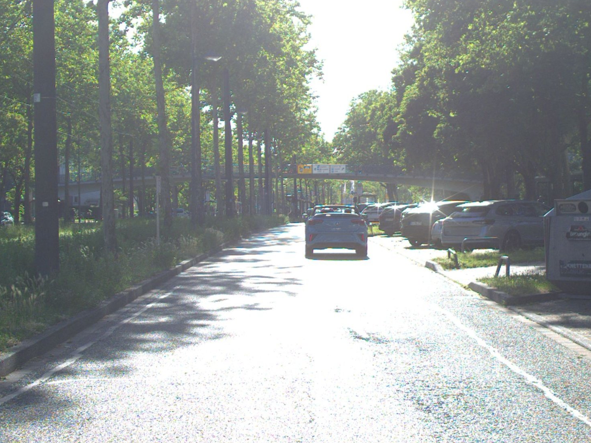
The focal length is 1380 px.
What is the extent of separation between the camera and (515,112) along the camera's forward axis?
185 ft

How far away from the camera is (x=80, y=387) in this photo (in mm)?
11579

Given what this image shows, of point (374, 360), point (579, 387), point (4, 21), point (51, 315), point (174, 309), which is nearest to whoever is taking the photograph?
point (579, 387)

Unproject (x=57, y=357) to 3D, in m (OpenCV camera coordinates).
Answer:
(-2.36, 1.34, 13.73)

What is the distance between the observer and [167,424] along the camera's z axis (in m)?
9.77

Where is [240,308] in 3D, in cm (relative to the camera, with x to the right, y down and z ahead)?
(-80, 125, 1994)

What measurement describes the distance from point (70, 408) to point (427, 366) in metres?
4.07

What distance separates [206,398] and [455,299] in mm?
11735

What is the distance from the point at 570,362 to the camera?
44.8 feet

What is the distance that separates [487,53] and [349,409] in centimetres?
3998

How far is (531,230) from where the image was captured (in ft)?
120

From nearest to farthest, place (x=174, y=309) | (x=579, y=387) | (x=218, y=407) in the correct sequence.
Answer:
(x=218, y=407) → (x=579, y=387) → (x=174, y=309)

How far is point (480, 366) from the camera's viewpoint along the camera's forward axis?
43.5 feet

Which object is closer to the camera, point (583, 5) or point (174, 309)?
point (174, 309)

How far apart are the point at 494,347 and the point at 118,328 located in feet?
15.3

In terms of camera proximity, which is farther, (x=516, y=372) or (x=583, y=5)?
(x=583, y=5)

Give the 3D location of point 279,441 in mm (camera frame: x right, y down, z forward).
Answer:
(-103, 1397, 8852)

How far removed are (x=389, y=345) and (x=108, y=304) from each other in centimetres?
426

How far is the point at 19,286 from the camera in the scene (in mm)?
15450

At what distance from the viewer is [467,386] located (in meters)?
11.8

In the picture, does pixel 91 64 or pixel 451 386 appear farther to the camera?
pixel 91 64

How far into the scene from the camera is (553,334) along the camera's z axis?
16.8m

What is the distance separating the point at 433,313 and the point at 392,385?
7.92 m
